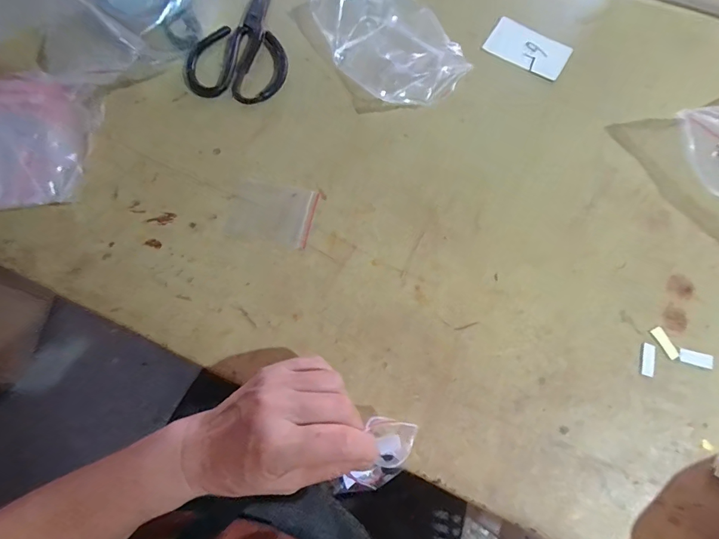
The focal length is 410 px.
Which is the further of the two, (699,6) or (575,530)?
(699,6)

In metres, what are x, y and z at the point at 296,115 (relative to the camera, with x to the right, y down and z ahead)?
(-0.068, -0.165, 0.440)

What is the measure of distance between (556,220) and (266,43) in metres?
0.365

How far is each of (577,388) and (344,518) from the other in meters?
0.288

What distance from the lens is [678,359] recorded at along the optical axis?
1.202 feet

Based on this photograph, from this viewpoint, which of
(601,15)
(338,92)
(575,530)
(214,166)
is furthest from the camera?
(601,15)

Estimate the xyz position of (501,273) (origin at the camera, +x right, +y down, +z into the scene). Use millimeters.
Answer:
(132, 4, 388)

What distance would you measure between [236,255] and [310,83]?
21.1cm

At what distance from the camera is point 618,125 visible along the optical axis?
0.448 m

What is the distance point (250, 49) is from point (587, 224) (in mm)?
400

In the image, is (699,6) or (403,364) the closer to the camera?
(403,364)

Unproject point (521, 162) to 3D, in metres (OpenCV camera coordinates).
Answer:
(0.166, -0.110, 0.426)

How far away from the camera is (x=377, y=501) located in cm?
48.6

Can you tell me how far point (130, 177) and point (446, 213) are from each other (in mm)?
304

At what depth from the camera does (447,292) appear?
0.379 m

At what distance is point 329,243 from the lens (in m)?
0.387

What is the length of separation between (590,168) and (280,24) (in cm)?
37.2

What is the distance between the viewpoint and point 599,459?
1.102 ft

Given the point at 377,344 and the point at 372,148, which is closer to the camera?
the point at 377,344

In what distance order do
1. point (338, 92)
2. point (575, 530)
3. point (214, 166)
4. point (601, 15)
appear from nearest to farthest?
point (575, 530) < point (214, 166) < point (338, 92) < point (601, 15)

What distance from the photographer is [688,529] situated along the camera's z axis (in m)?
0.325

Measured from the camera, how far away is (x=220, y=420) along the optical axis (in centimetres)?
28.6

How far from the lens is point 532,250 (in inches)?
15.70
